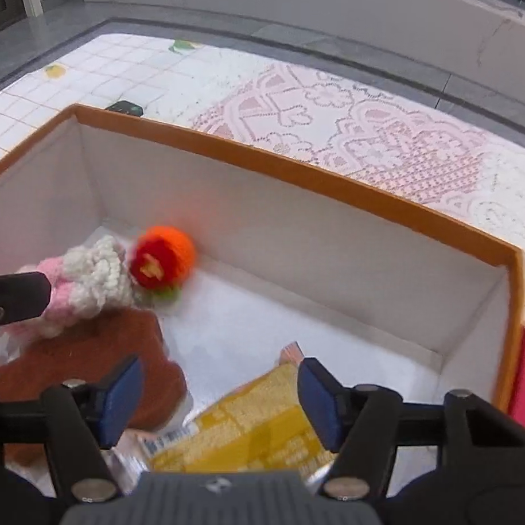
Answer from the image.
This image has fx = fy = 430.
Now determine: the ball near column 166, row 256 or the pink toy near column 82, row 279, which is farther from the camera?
The ball
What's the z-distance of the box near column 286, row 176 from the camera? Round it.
About 22 cm
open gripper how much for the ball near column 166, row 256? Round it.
About 4 cm
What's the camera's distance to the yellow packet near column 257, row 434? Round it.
About 20 cm
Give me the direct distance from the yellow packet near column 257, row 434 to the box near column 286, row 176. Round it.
About 13 cm
